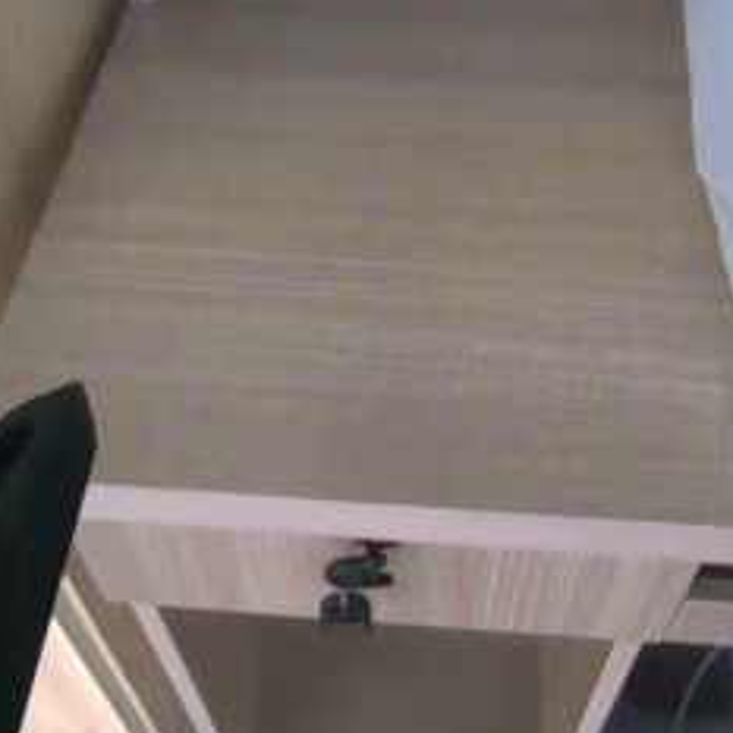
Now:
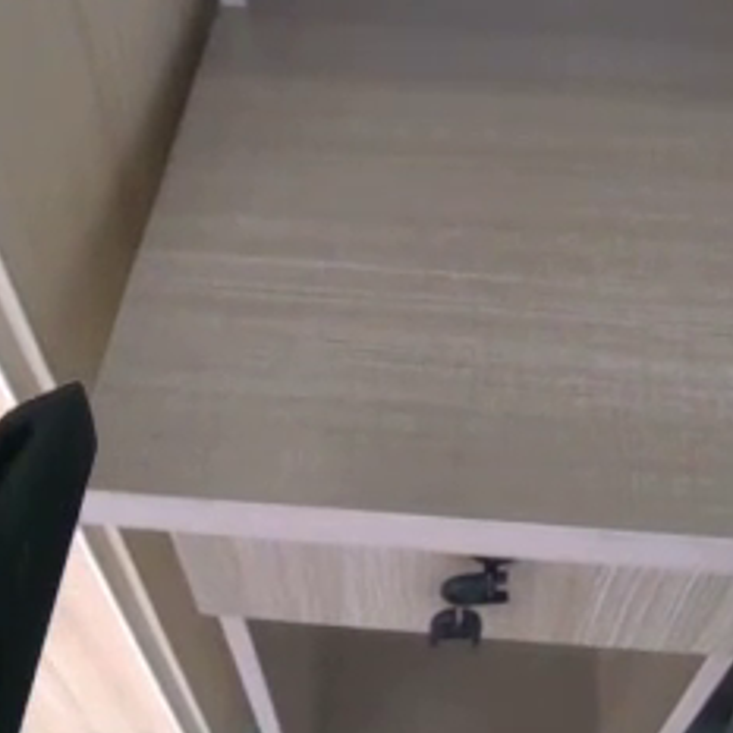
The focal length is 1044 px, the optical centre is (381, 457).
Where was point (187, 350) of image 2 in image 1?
[73, 338]
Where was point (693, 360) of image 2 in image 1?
[575, 344]
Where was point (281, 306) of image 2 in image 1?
[170, 294]
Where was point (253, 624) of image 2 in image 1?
[165, 613]
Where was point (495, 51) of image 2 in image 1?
[400, 43]
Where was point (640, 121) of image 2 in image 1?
[539, 110]
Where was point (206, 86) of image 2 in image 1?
[110, 79]
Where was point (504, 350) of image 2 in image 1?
[388, 336]
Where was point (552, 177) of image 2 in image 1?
[447, 166]
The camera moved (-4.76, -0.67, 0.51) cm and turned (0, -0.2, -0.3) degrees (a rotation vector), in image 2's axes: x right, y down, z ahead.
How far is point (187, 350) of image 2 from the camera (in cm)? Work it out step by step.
Same point in image 1: (73, 338)
Lens distortion: small
Without the rotation = (73, 338) rotated by (0, 0.2, 0.3) degrees = (78, 337)
Shift in x = 78 - 187 = -109 px
Pixels from centre = 78 - 381 = -303 px
Depth = (focal length * move right - pixels from centre * move ahead) / shift = (1044 * (-4.76) - (-303) * 0.51) / (-109) = (-4969.44 - (-154.53)) / (-109) = -4814.91 / (-109) = 44.2 cm
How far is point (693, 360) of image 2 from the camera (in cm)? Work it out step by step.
Same point in image 1: (575, 344)
Lens distortion: small
Without the rotation = (575, 344) rotated by (0, 0.2, 0.3) degrees = (579, 345)
Shift in x = 579 - 693 = -114 px
Pixels from centre = 579 - 381 = 198 px
Depth = (focal length * move right - pixels from centre * move ahead) / shift = (1044 * (-4.76) - 198 * 0.51) / (-114) = (-4969.44 - 100.98) / (-114) = -5070.42 / (-114) = 44.5 cm
